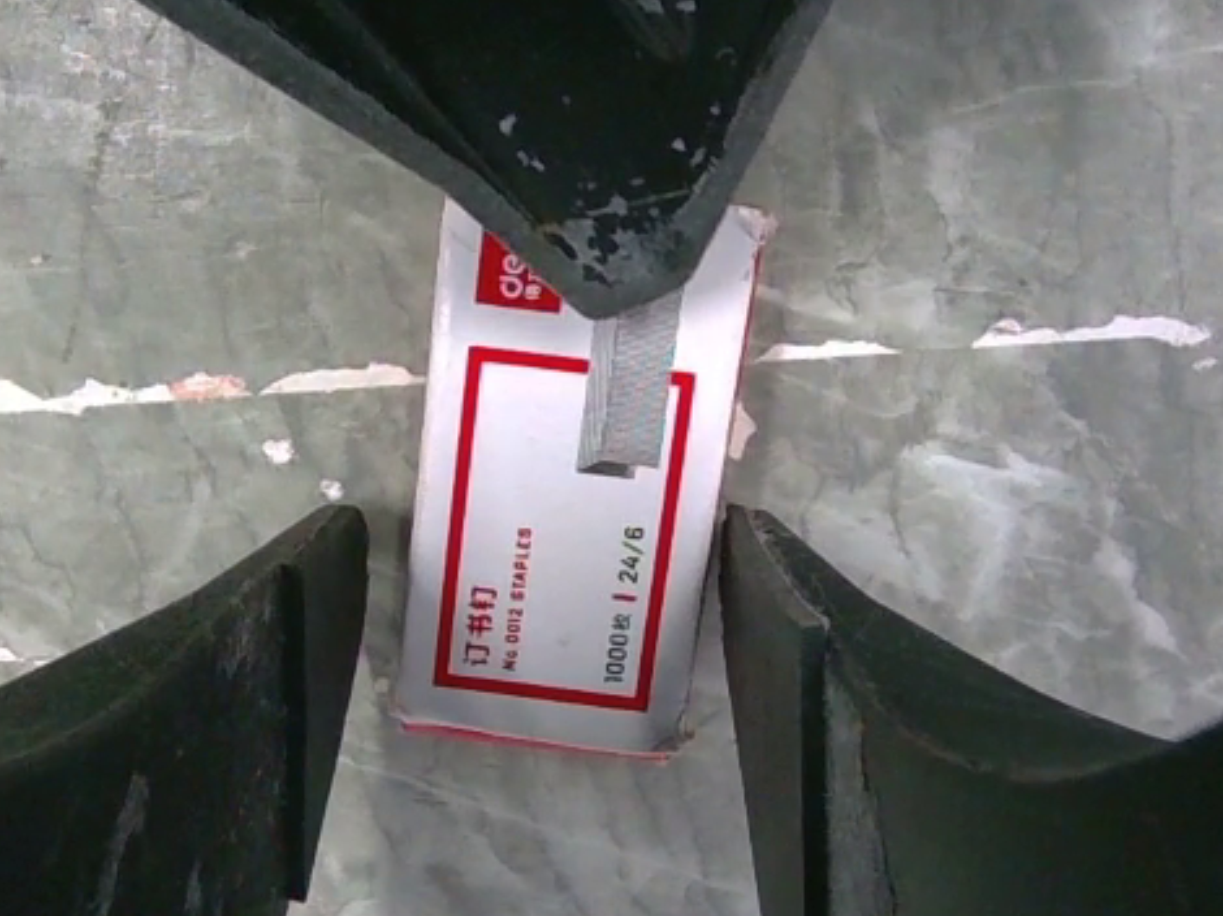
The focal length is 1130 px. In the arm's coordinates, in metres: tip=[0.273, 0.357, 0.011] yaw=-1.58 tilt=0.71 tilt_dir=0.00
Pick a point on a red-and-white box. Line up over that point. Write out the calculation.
Red-and-white box: pixel (558, 552)
Where the gripper would land: (539, 534)
Offset right in the picture ~ 0.003 m
Offset up in the picture ~ 0.001 m
Picture right, in the arm's axes = (cos(yaw), sin(yaw)) = (cos(-1.58), sin(-1.58)) = (-0.009, -1.000)
Picture up, in the arm's axes = (-sin(yaw), cos(yaw)) = (1.000, -0.009)
Move = offset right * picture right + offset up * picture up = 0.003 * (-0.009, -1.000) + 0.001 * (1.000, -0.009) = (0.001, -0.003) m
Goal = tip + move = (0.273, 0.357) + (0.001, -0.003) = (0.274, 0.354) m
Length of the move = sqrt(0.001**2 + (-0.003)**2) = 0.003 m
Lined up already (within 0.02 m)? 0.003 < 0.02, so yes
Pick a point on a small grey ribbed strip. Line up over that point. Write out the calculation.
Small grey ribbed strip: pixel (649, 352)
Where the gripper would land: (539, 534)
Offset right in the picture ~ 0.014 m
Offset up in the picture ~ 0.026 m
Picture right, in the arm's axes = (cos(yaw), sin(yaw)) = (cos(-1.58), sin(-1.58)) = (-0.009, -1.000)
Picture up, in the arm's axes = (-sin(yaw), cos(yaw)) = (1.000, -0.009)
Move = offset right * picture right + offset up * picture up = 0.014 * (-0.009, -1.000) + 0.026 * (1.000, -0.009) = (0.026, -0.014) m
Goal = tip + move = (0.273, 0.357) + (0.026, -0.014) = (0.299, 0.343) m
Length of the move = sqrt(0.026**2 + (-0.014)**2) = 0.030 m
Lined up already (within 0.02 m)? 0.030 >= 0.02, so no
